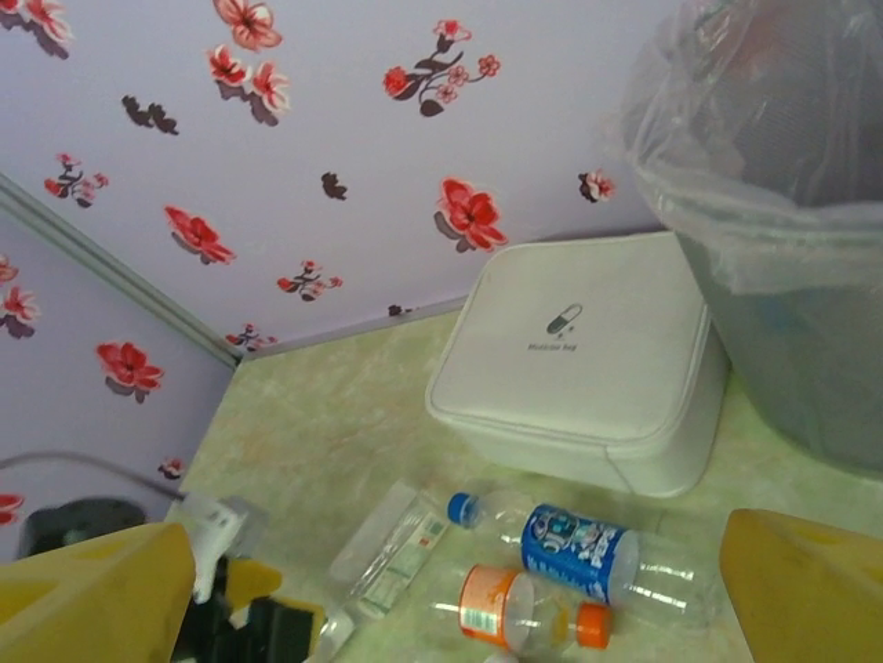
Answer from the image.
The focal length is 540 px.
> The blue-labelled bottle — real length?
Maybe 23.4 cm.
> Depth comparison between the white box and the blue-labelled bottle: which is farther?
That would be the white box.
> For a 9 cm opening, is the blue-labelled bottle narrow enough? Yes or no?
Yes
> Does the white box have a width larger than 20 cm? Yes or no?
Yes
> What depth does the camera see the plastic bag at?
It's about 37.8 cm away.
